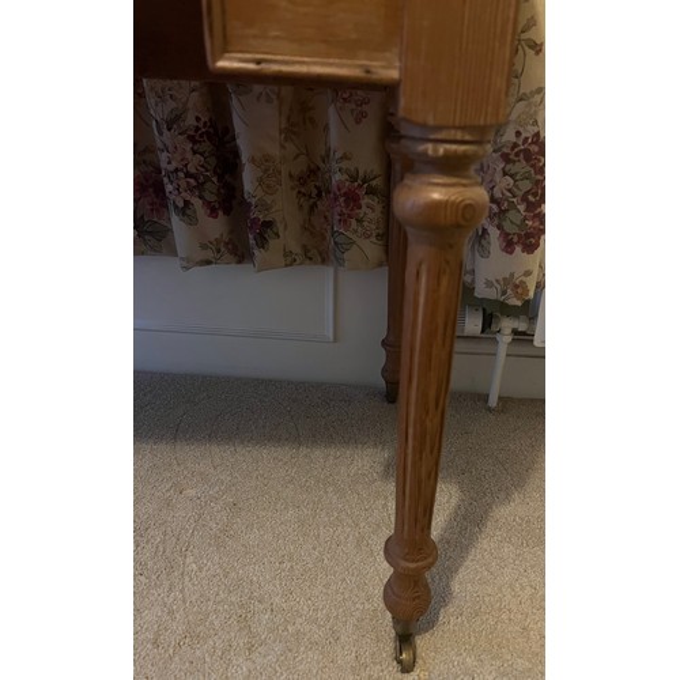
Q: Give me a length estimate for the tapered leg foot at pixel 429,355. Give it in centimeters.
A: 50.6
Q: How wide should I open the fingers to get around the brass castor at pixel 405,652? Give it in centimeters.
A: 2.2
